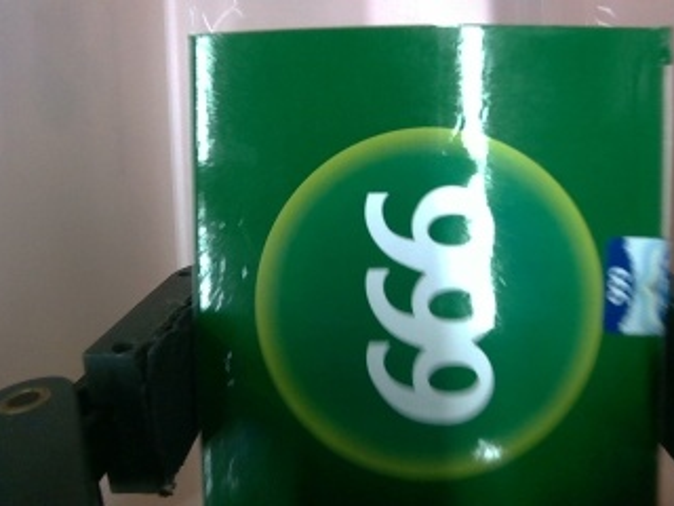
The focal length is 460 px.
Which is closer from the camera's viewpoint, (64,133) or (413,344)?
(413,344)

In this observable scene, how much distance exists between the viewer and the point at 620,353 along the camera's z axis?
0.215 ft

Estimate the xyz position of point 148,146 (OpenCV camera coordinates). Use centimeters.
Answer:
(-7.1, -4.0, 17.8)

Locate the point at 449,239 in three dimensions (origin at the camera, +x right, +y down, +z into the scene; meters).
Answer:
(0.016, -0.002, 0.065)

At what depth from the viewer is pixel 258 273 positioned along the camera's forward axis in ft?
0.229

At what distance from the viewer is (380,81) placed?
6.5cm

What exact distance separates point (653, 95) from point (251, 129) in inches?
2.31

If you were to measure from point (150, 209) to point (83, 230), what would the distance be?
0.027 m

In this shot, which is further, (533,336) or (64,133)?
(64,133)

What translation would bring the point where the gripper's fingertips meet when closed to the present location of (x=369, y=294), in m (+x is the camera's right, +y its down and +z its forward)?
(-0.013, 0.000, -0.044)

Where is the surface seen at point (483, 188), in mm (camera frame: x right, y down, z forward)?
(21, -9, 65)

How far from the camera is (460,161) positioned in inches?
2.55

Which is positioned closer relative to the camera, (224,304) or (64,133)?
(224,304)

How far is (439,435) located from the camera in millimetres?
68

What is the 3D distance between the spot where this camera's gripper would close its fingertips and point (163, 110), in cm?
12.2

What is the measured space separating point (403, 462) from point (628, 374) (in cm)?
3.7

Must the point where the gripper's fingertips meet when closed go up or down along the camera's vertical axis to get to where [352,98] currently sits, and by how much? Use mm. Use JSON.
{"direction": "up", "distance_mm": 29}

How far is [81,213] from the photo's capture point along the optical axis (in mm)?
180

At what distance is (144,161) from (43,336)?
77 mm

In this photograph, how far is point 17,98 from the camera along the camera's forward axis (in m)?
0.180

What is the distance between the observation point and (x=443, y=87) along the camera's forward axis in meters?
0.064

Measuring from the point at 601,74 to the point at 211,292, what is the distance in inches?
2.58

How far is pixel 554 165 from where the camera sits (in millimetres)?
64

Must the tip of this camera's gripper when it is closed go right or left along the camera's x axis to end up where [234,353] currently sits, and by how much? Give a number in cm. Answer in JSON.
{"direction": "left", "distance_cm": 3.4}

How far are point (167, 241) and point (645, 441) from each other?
162mm
